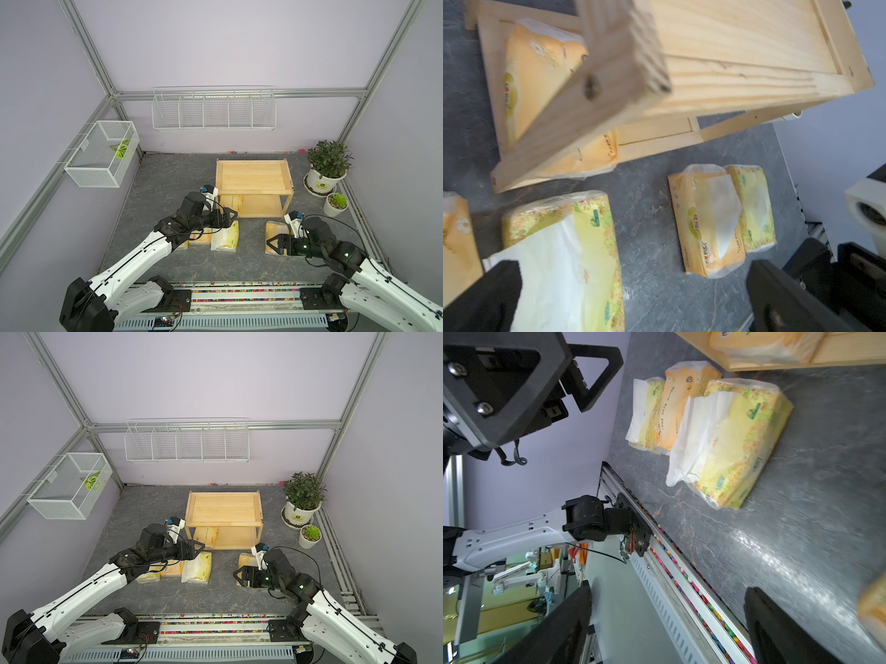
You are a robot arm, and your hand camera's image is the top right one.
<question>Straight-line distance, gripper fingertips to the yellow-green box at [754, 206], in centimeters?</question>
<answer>36.6cm away.</answer>
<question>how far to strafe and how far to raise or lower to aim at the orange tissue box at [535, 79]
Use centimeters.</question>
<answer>8.3cm to the left and 3.2cm up, then it's aligned.</answer>
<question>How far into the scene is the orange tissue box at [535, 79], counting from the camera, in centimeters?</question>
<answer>It's about 21.4cm away.</answer>
